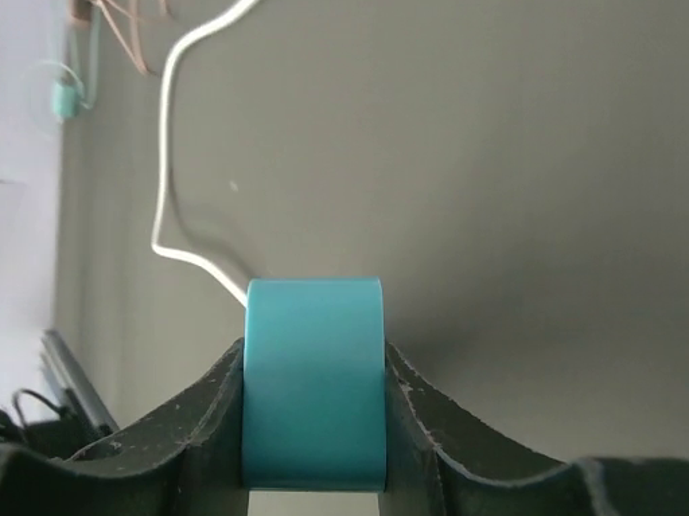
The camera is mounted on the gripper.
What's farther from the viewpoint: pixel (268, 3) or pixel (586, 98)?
Pixel (268, 3).
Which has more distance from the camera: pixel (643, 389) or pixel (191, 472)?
Pixel (643, 389).
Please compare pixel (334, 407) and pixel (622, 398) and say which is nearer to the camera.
Pixel (334, 407).
